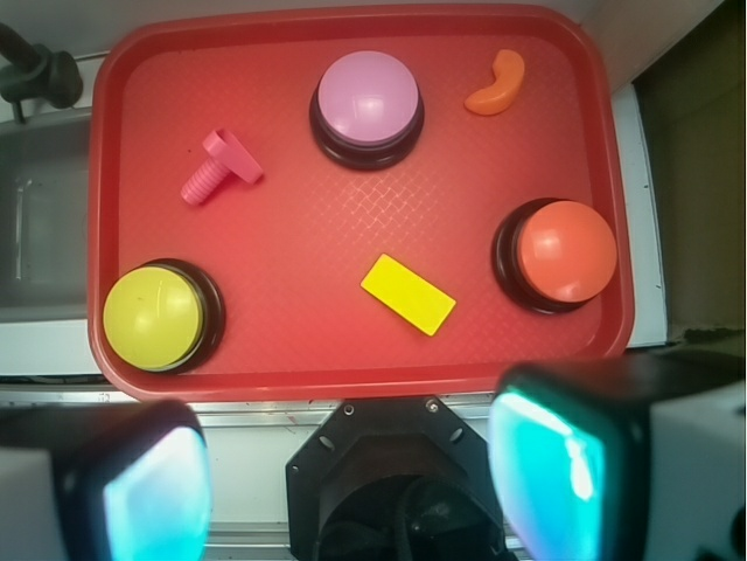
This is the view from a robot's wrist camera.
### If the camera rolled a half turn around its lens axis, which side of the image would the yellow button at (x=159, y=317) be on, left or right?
right

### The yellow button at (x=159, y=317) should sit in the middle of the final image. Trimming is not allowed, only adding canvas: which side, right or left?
left

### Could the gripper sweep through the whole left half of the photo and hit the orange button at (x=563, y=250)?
no

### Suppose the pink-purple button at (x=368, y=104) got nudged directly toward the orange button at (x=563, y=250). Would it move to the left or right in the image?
right

